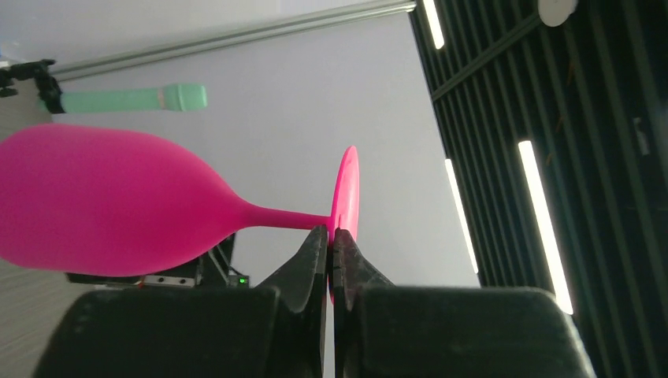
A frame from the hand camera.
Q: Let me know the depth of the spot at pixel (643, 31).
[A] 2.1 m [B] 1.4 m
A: [B] 1.4 m
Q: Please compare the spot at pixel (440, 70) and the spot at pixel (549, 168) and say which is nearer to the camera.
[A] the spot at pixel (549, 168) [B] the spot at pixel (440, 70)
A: [A] the spot at pixel (549, 168)
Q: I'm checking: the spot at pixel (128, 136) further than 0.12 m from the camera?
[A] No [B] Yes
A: [B] Yes
